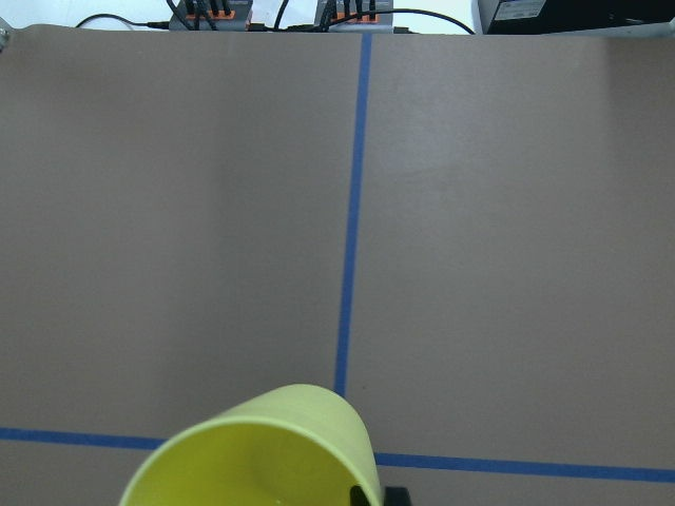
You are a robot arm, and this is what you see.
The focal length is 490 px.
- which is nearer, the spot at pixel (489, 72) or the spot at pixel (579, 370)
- the spot at pixel (579, 370)
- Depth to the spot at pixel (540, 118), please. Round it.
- around 46 cm
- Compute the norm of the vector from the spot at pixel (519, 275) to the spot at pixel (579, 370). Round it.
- around 9 cm
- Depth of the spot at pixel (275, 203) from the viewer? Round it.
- around 46 cm
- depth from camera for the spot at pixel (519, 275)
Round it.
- around 43 cm
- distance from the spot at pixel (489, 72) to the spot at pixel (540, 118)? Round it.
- around 7 cm
